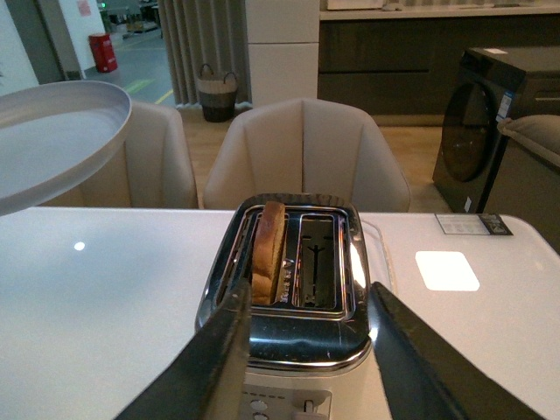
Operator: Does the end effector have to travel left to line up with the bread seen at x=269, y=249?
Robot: Yes.
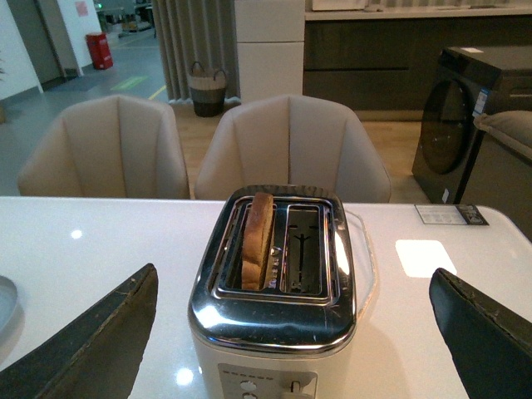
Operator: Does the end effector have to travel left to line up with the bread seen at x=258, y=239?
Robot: Yes.
